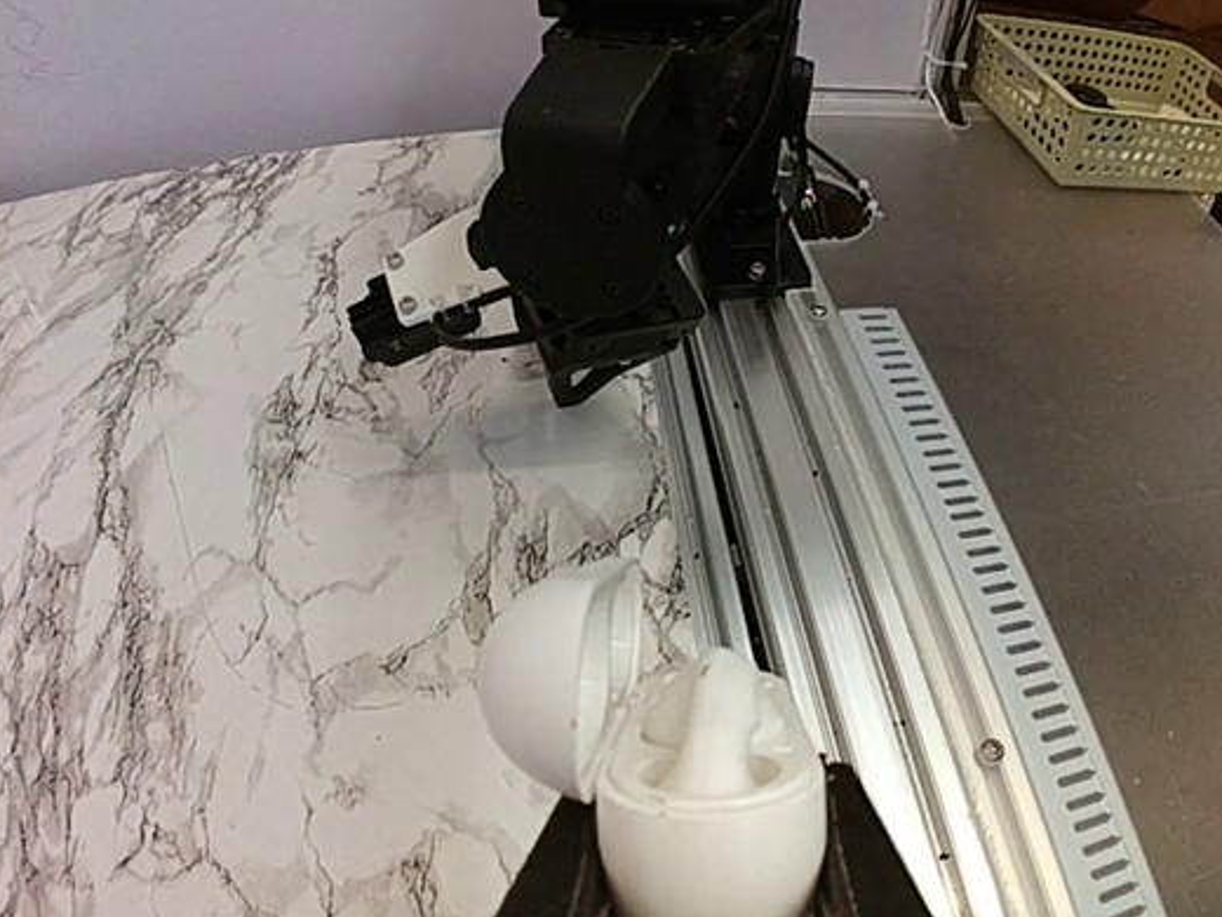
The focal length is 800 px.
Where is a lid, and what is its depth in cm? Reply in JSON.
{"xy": [560, 661], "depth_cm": 7.6}
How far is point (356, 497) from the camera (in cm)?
36.3
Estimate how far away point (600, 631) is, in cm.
8.1
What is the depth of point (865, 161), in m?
0.625
